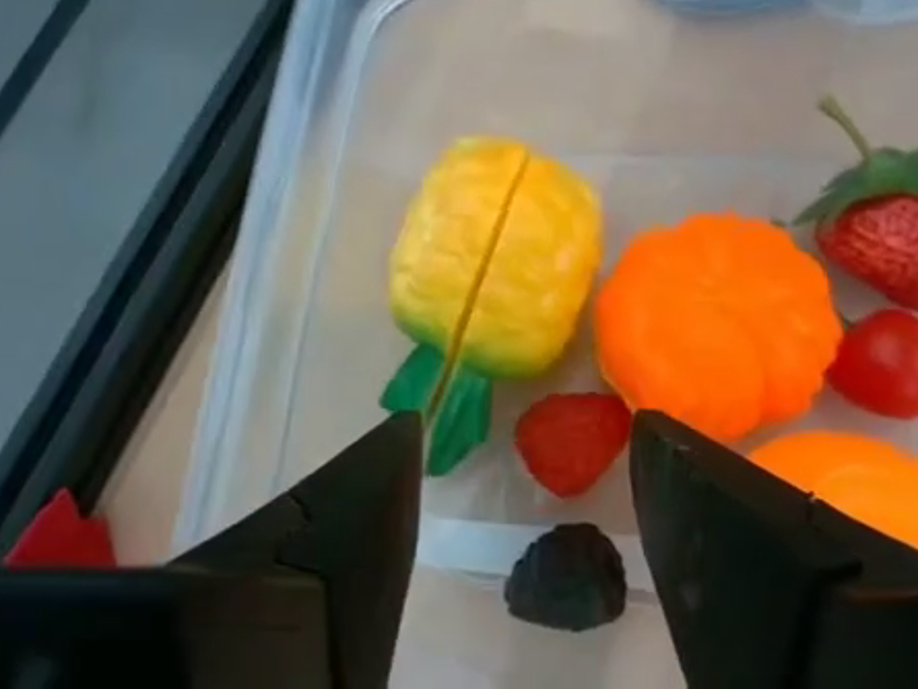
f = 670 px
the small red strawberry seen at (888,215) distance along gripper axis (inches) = 1.9
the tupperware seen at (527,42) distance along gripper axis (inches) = 5.1
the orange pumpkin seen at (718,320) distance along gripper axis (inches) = 1.2
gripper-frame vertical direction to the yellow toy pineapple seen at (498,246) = up
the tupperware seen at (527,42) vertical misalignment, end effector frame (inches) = up by 2.7
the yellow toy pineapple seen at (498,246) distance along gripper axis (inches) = 1.6
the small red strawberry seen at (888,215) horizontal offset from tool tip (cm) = right by 8.2
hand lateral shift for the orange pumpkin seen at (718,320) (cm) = right by 4.0
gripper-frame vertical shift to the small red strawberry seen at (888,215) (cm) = up by 2.8
